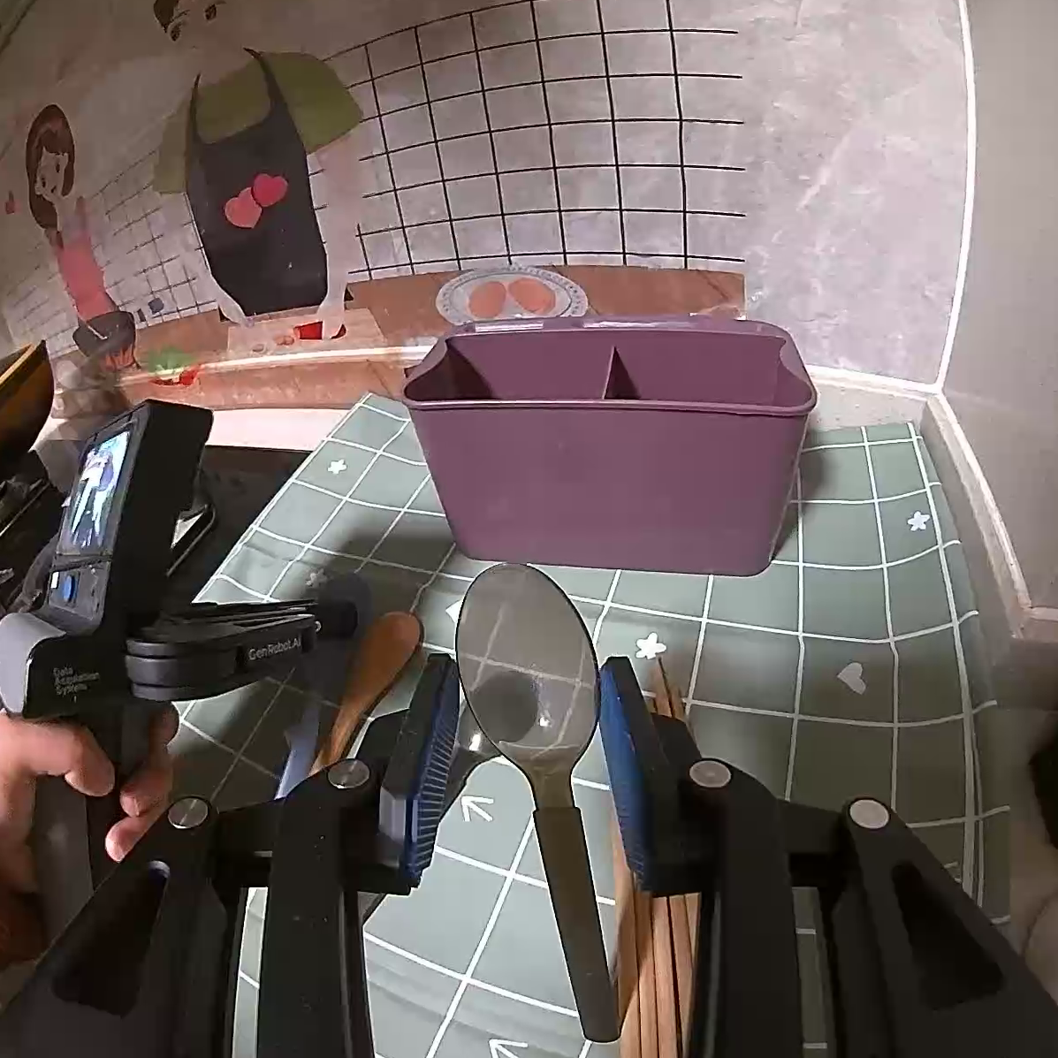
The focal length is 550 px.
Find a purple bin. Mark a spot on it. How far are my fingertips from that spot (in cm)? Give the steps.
Where the fingertips would meet: pixel (533, 680), depth ≈ 12.9 cm
Purple bin: pixel (609, 479), depth ≈ 24.8 cm
Forward = object depth − fingertip depth = 24.8 − 12.9 = 11.9 cm
Right of the fingertips ≈ 3.6 cm
Down from the fingertips ≈ -6.0 cm
Distance = √(forward² + right² + down²) = √(11.9² + 3.6² + (-6.0)²) = 13.8 cm
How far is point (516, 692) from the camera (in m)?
0.14
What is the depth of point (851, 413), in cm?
31.9
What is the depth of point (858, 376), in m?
0.31
